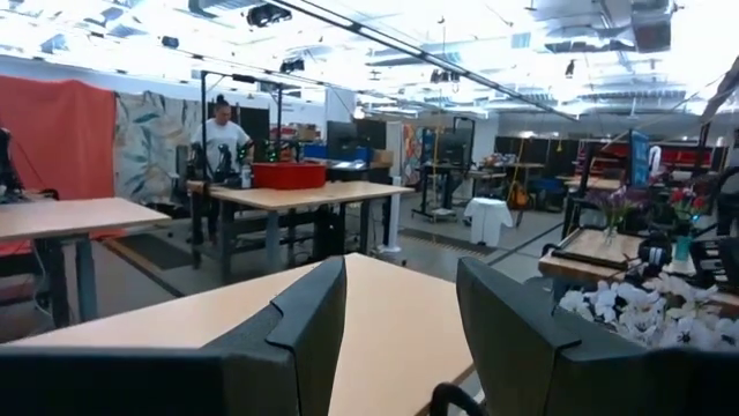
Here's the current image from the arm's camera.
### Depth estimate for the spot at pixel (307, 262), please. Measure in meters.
The distance between the lens and the spot at pixel (307, 262) is 3.68 m.

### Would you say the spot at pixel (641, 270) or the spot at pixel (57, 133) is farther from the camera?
From the camera's viewpoint, the farther of the spot at pixel (641, 270) and the spot at pixel (57, 133) is the spot at pixel (57, 133).

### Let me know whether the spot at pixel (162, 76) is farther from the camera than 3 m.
Yes

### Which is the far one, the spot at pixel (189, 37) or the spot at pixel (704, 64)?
In terms of distance to the camera, between the spot at pixel (189, 37) and the spot at pixel (704, 64) the larger belongs to the spot at pixel (189, 37).

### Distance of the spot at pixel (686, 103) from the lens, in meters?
In camera coordinates, the spot at pixel (686, 103) has a depth of 4.66 m.

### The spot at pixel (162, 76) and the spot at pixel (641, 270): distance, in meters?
The distance separating the spot at pixel (162, 76) and the spot at pixel (641, 270) is roughly 5.62 m.

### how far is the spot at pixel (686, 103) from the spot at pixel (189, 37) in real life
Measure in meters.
The vector from the spot at pixel (189, 37) to the spot at pixel (686, 103) has a length of 6.52 m.

